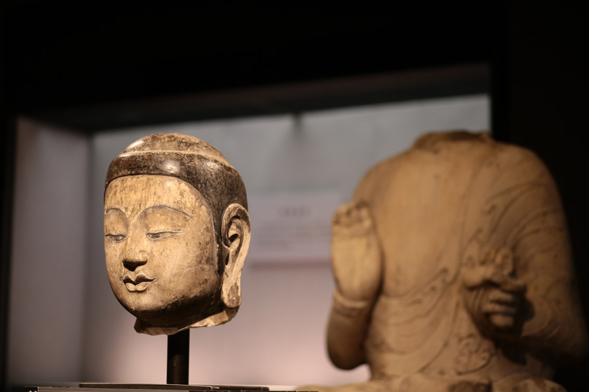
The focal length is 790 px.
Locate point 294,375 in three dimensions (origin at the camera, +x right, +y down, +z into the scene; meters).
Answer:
(0.00, 1.20, 5.21)

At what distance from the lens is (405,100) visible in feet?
16.7

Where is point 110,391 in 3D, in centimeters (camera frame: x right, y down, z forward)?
(-45, 48, 194)

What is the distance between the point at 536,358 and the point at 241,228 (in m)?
1.45

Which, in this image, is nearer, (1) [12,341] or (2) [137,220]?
(2) [137,220]

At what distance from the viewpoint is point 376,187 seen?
356cm

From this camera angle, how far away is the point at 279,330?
530 centimetres

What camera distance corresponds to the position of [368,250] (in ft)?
10.7

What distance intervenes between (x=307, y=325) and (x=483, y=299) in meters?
2.44

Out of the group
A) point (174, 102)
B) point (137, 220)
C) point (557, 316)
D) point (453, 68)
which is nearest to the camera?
point (137, 220)

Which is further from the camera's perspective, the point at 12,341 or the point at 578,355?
the point at 12,341

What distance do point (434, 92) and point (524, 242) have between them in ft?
6.47

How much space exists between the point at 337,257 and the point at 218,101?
7.80ft

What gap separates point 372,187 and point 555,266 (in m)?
0.89

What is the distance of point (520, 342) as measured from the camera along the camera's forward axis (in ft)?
9.93

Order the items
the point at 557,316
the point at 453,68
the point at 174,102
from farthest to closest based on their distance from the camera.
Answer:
the point at 174,102 → the point at 453,68 → the point at 557,316

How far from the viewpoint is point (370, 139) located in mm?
5230

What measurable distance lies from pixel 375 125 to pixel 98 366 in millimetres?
2405

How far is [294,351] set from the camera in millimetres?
5227

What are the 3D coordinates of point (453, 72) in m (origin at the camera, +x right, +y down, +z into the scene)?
(0.94, -0.73, 4.62)

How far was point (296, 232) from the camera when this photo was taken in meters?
5.25

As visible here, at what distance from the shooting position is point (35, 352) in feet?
18.0
